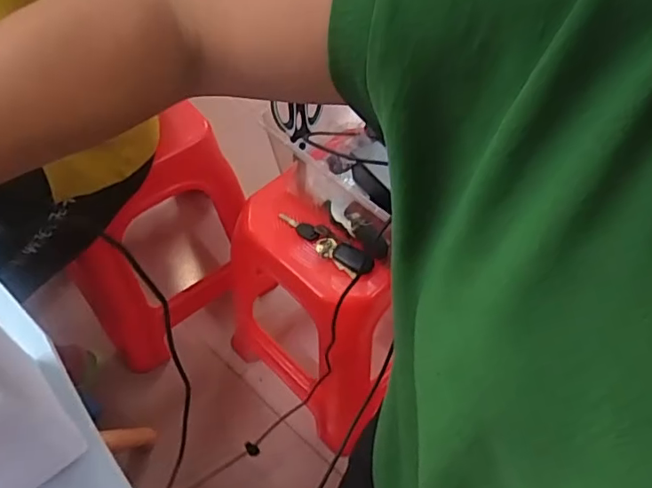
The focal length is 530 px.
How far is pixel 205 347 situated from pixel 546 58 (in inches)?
40.04

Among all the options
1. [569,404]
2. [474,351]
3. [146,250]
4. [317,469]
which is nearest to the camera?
[569,404]

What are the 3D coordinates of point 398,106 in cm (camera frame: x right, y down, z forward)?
(3.6, -6.8, 26.1)

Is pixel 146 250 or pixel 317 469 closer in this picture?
pixel 317 469

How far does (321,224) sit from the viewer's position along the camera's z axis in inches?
31.22

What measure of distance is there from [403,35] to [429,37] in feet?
0.038

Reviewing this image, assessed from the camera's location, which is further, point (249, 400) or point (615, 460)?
point (249, 400)

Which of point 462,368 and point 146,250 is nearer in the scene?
point 462,368

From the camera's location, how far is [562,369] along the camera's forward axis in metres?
0.235

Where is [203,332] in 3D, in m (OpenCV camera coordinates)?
(-0.258, 0.187, 1.115)

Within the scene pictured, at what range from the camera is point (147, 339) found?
1.110 meters

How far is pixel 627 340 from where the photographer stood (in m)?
0.216

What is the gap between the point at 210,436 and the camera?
1.032 m

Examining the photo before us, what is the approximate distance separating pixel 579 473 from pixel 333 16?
23.9cm

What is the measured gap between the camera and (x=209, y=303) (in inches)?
43.40

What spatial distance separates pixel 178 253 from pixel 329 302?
2.687 ft

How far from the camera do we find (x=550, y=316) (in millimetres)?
233

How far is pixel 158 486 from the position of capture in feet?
3.308

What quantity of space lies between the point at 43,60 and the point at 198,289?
86.2 centimetres

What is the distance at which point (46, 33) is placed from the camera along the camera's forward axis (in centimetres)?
25.1

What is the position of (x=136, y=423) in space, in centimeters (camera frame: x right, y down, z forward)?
(-41.0, 38.9, 114.0)

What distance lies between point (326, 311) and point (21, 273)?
427 millimetres

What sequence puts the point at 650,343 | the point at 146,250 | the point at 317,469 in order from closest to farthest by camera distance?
the point at 650,343 → the point at 317,469 → the point at 146,250
